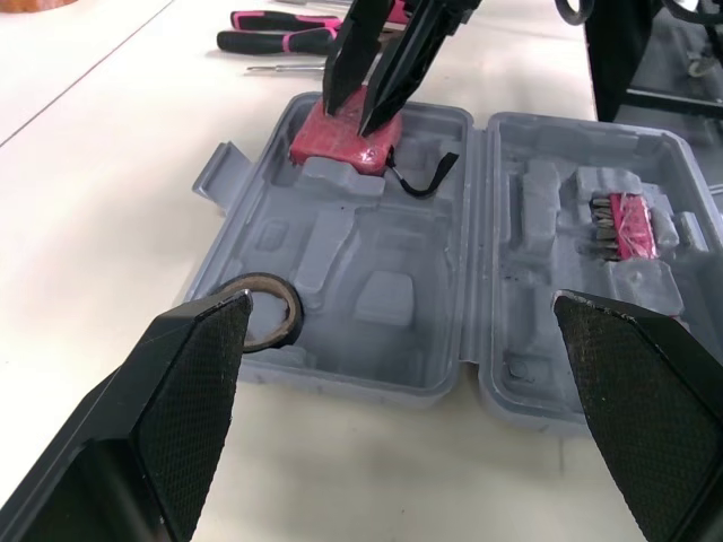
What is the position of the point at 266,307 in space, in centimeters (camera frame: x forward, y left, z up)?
(20.0, 4.3, -1.7)

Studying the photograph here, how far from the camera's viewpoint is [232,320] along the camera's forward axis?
9.0cm

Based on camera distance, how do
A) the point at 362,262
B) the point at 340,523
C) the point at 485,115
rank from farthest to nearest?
1. the point at 485,115
2. the point at 362,262
3. the point at 340,523

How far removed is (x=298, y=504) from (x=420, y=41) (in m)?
0.215

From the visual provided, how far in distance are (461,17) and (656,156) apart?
15.2 centimetres

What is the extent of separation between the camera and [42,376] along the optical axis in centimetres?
18.8

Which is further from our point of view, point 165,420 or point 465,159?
point 465,159

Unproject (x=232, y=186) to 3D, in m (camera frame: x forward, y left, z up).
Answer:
(0.237, 0.069, 0.044)

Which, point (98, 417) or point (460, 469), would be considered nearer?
point (98, 417)

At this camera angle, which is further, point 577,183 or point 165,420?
point 577,183

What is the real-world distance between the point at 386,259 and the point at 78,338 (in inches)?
5.80

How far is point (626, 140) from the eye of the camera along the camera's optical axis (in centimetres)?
27.2

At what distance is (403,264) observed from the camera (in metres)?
0.223

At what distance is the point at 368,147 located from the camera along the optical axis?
25.5 cm

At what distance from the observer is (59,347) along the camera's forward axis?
0.197 metres

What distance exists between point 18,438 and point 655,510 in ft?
0.685

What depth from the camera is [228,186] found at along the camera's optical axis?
0.236 metres

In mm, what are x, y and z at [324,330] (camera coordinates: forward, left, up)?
(198, 17, -26)

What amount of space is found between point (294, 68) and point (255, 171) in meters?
0.144

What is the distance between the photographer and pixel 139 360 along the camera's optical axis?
0.216ft

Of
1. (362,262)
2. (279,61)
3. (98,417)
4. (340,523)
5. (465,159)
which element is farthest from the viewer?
(279,61)

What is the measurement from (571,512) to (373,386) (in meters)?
0.083

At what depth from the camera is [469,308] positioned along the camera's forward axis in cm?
19.7
